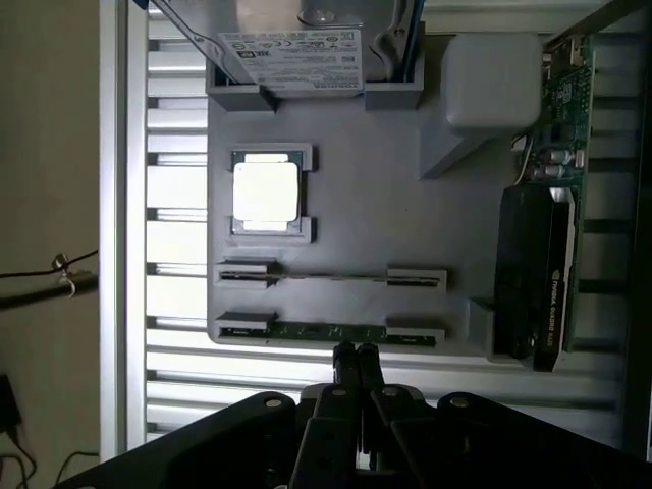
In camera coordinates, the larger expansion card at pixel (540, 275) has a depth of 189 millimetres.
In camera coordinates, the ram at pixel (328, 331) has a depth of 258 millimetres.
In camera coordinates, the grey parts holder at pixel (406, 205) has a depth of 259 millimetres.
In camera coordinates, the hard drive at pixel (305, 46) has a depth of 181 millimetres.
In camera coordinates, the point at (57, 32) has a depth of 1191 millimetres.
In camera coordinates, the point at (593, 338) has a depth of 260 millimetres.
